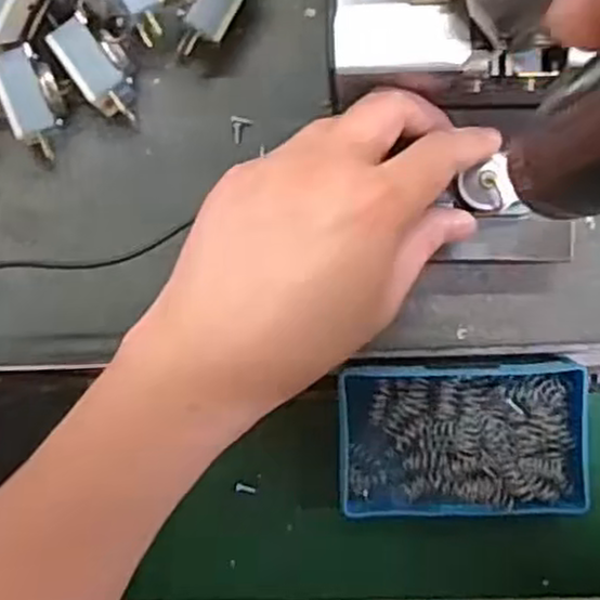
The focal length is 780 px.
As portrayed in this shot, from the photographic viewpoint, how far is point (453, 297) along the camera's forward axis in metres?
0.357

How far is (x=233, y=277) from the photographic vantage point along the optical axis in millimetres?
263

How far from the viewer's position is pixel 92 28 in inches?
13.34

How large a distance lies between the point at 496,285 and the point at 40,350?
218mm

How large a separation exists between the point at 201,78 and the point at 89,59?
54 millimetres

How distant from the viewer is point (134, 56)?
1.185 feet

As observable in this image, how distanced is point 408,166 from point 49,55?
17.5 centimetres

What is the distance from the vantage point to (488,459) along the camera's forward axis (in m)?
0.364

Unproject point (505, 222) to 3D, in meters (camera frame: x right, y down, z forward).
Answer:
(0.088, -0.033, 0.333)

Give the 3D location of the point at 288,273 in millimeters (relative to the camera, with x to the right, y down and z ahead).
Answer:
(-4, -9, 259)

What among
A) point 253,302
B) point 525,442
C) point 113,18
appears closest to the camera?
point 253,302

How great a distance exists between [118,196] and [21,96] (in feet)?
0.201

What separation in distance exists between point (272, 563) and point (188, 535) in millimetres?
45

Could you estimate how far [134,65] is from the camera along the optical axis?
0.362 m

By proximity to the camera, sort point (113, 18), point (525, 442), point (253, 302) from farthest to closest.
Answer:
point (525, 442), point (113, 18), point (253, 302)

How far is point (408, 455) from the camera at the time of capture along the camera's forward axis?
0.378 metres

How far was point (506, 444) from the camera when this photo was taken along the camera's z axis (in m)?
0.365

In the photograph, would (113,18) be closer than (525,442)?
Yes

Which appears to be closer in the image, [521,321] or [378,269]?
[378,269]

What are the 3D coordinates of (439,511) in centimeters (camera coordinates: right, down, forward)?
(6.5, 9.9, 36.9)

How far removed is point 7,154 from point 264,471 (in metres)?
0.199

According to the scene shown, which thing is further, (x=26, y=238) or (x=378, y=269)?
(x=26, y=238)

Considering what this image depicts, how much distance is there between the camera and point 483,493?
0.365 meters
